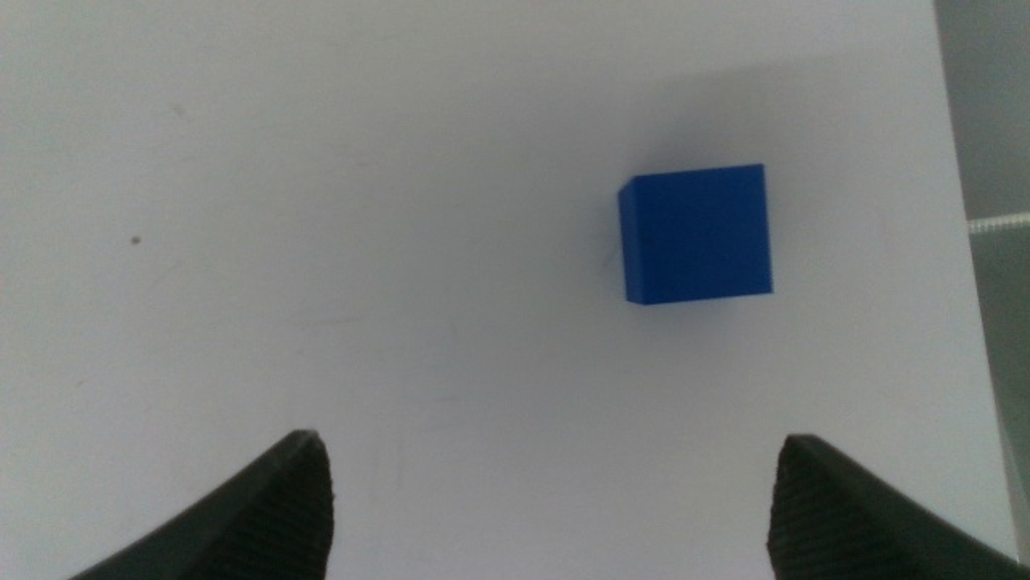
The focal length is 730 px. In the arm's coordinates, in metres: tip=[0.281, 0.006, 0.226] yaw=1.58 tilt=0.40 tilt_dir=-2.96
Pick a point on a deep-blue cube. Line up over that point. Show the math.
Deep-blue cube: at (692, 211)
Going straight down, the gripper lands at: (564, 379)
Offset right in the image ≈ 0.048 m
Offset up in the image ≈ 0.067 m
Image right, in the arm's axes = (cos(yaw), sin(yaw)) = (cos(1.58), sin(1.58)) = (-0.009, 1.000)
Image up, in the arm's axes = (-sin(yaw), cos(yaw)) = (-1.000, -0.009)
Move = offset right × image right + offset up × image up = 0.048 × (-0.009, 1.000) + 0.067 × (-1.000, -0.009) = (-0.067, 0.047) m
New position = tip + move = (0.281, 0.006) + (-0.067, 0.047) = (0.214, 0.053) m
Length of the move = √((-0.067)² + 0.047²) = 0.082 m
Lined up to begin with (within 0.02 m)? 0.082 ≥ 0.02, so no
